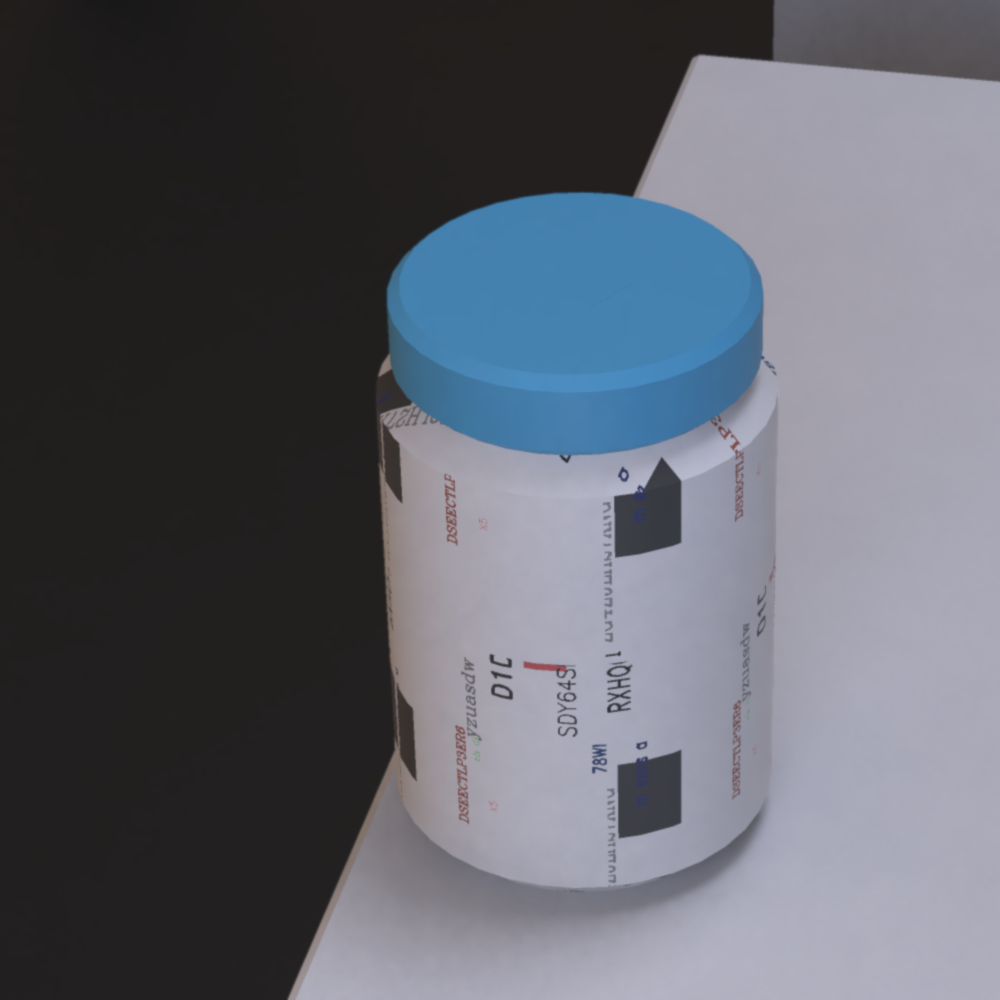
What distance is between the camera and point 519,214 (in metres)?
0.62

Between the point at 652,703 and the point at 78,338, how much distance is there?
1780 millimetres

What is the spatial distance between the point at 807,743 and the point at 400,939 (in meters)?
0.09

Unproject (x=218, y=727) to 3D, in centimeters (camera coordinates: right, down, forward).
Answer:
(-15.3, 12.3, 202.3)

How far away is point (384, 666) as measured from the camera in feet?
6.77

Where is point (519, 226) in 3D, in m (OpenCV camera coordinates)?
(0.003, -0.045, 0.614)

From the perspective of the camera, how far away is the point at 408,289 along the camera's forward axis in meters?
0.60

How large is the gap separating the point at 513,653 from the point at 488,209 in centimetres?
7.5

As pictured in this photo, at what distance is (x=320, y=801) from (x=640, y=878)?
134.9cm

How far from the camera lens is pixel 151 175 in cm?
253.0

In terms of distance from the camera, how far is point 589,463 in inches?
23.00

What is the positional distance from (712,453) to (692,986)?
9.1cm

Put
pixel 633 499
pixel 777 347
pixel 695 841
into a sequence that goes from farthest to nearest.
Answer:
pixel 777 347
pixel 695 841
pixel 633 499

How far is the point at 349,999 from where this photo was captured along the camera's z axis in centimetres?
61.5

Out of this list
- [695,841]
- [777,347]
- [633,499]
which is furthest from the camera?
[777,347]

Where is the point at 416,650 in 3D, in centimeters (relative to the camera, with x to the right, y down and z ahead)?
(-1.4, 2.5, 61.8)

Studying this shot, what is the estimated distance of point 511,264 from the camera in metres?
0.60

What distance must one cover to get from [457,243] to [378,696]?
4.731ft

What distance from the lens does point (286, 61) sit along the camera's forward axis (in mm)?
2662

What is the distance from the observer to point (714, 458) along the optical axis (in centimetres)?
59.0

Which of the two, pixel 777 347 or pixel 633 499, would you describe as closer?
pixel 633 499
